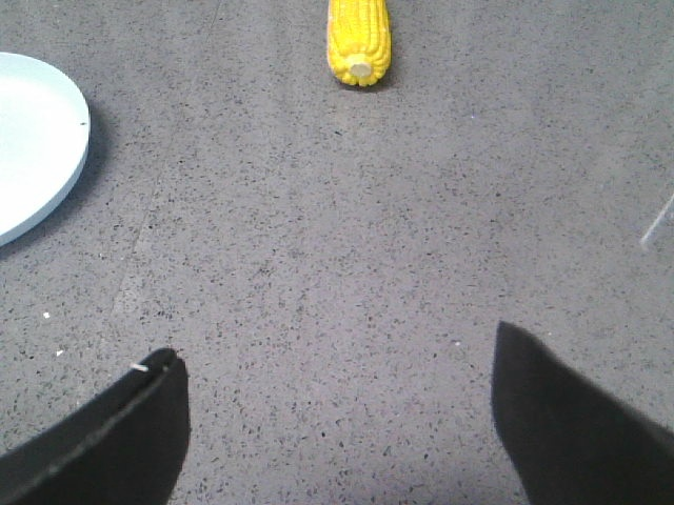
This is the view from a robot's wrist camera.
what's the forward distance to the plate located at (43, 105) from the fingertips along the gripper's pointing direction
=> 315mm
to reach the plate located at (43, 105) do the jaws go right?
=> no
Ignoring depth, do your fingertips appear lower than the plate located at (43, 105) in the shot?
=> yes
